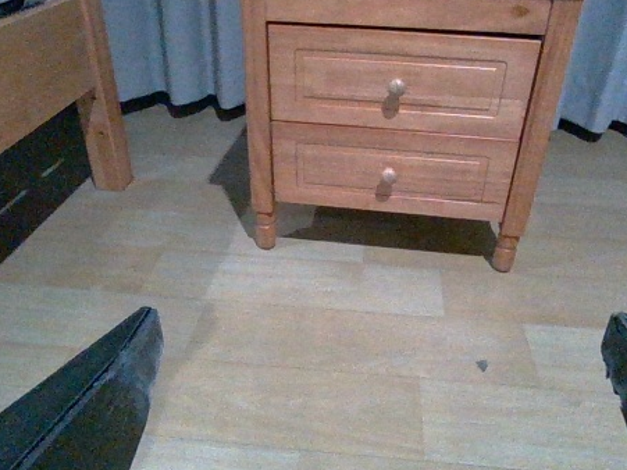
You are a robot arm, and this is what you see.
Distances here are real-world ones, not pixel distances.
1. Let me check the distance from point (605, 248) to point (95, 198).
The straight-line distance between point (605, 248) and point (95, 198) is 99.8 centimetres.
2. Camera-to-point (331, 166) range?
The camera is separated from point (331, 166) by 84.8 centimetres.
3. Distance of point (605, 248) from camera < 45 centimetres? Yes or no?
No
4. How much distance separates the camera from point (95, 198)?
The range from the camera to point (95, 198) is 115.0 centimetres.
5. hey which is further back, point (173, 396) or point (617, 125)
Of point (173, 396) and point (617, 125), the one farther from the camera is point (617, 125).
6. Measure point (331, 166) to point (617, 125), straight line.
The real-world distance between point (331, 166) and point (617, 125) is approximately 100.1 centimetres.
